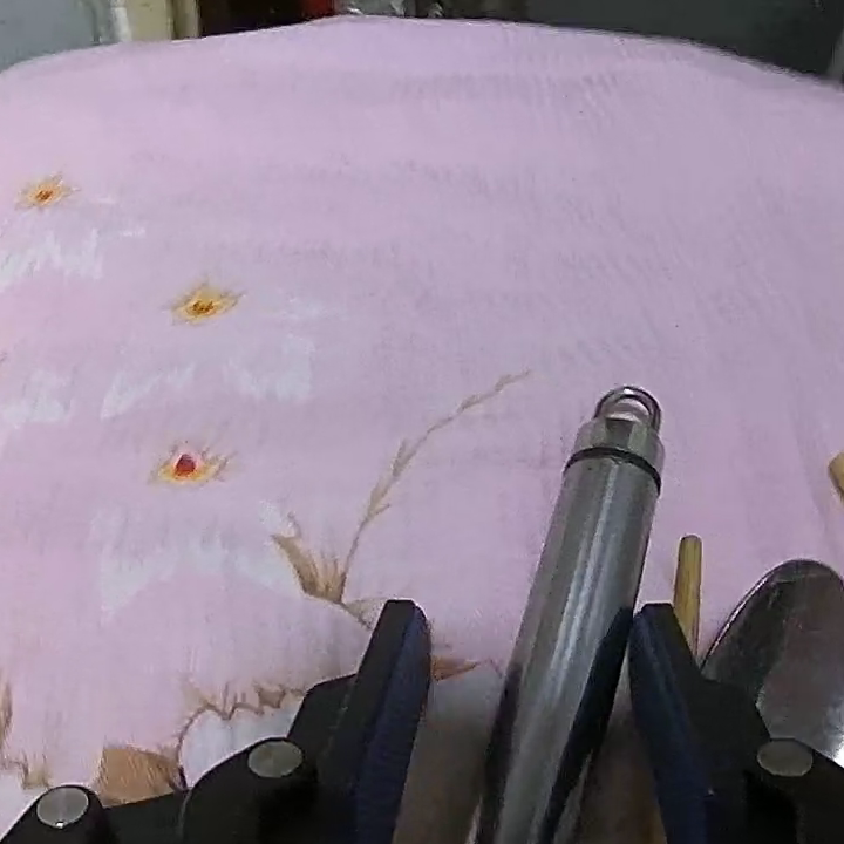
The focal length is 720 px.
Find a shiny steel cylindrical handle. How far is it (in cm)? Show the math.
Location: (569, 658)
Edge pixels: (506, 673), (611, 703)
Size in pixels = sqrt((611 - 506)^2 + (703 - 673)^2) = 109 px
Physical size ≈ 1.8 cm
Depth = focal length * physical size / size in pixels = 720 * 1.8 / 109 = 11.9 cm
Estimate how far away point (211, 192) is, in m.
0.180
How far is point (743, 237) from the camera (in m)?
0.200
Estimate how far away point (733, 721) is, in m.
0.086
